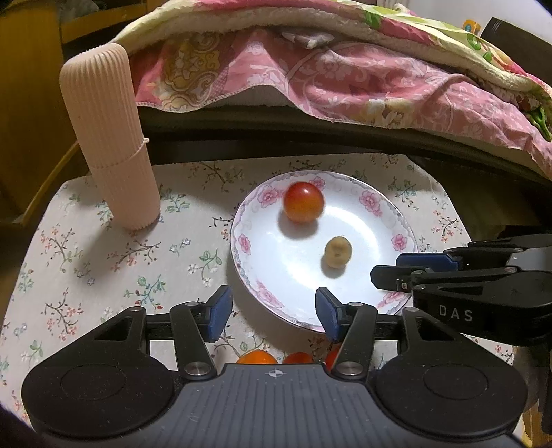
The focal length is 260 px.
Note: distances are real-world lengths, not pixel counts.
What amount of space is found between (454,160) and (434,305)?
339 millimetres

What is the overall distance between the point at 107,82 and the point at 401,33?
0.339m

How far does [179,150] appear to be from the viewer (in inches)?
11.07

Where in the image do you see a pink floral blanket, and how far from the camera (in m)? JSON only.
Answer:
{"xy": [345, 76], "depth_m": 0.240}

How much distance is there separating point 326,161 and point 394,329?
25.1 centimetres

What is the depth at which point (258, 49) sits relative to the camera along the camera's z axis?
0.683ft

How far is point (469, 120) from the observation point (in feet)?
0.880

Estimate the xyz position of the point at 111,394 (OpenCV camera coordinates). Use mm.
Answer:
(-37, 37, 40)

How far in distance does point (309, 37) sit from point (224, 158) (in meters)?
0.174

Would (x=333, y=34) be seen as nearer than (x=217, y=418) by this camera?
No

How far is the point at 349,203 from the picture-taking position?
286mm

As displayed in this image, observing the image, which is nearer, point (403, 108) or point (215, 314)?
point (215, 314)

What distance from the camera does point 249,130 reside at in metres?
0.291

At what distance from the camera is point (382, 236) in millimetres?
262

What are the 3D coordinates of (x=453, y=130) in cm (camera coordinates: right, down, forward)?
(25.4, -14.5, 28.1)

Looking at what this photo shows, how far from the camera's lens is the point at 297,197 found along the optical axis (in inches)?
9.72

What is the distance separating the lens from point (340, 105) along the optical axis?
24.1 centimetres

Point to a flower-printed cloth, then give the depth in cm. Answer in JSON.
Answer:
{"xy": [104, 276], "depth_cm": 21.6}

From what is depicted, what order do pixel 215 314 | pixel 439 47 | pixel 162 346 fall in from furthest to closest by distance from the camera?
1. pixel 439 47
2. pixel 162 346
3. pixel 215 314
